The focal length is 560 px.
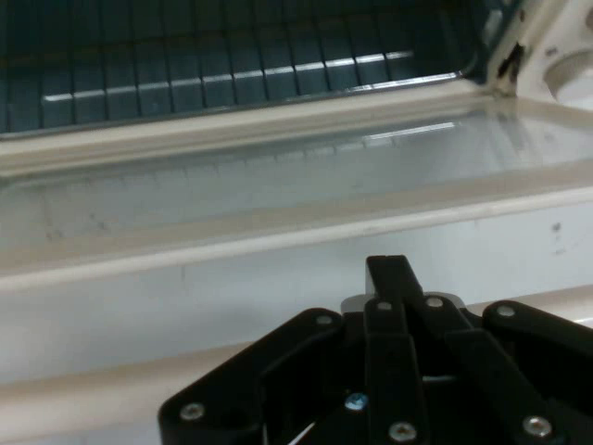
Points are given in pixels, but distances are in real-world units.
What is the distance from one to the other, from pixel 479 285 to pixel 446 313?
28.5 cm

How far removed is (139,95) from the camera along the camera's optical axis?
16.18 inches

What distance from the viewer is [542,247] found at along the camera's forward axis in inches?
16.62

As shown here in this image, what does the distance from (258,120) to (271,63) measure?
45mm

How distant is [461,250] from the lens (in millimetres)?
412

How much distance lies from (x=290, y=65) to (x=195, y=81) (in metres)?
0.071

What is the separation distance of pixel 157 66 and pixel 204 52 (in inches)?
1.40

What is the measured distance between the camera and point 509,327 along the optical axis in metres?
0.138

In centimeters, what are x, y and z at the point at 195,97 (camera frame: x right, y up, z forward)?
(-7.4, 9.1, 41.2)

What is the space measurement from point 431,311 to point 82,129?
0.331 meters

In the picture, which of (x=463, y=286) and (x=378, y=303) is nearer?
(x=378, y=303)

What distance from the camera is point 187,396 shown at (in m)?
0.114

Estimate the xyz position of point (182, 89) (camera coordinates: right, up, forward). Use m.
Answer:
(-0.084, 0.097, 0.413)

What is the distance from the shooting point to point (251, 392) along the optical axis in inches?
4.48

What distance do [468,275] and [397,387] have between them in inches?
12.65

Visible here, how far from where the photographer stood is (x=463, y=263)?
411 mm

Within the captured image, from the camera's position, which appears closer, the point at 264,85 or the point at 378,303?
the point at 378,303

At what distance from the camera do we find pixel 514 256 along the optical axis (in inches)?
16.44

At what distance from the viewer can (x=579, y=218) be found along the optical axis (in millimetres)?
429

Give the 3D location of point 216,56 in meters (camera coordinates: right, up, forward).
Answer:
(-0.060, 0.123, 0.417)
